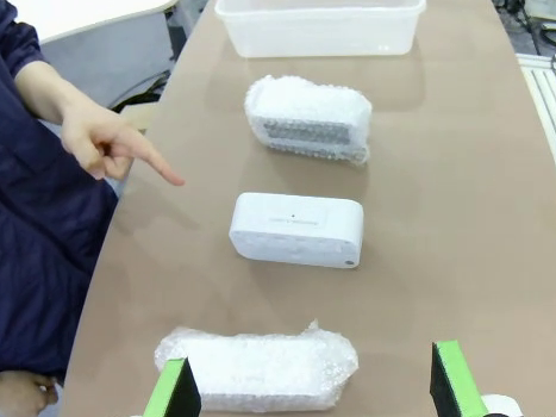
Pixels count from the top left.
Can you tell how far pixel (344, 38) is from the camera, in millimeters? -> 639 millimeters.
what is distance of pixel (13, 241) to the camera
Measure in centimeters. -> 50.1 centimeters.
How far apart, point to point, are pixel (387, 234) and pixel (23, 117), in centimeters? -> 49.2 centimeters.
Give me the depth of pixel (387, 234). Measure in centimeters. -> 48.3 centimeters.
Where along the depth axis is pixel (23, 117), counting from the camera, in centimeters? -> 50.4 centimeters.
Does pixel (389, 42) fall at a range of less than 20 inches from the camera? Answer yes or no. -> No.
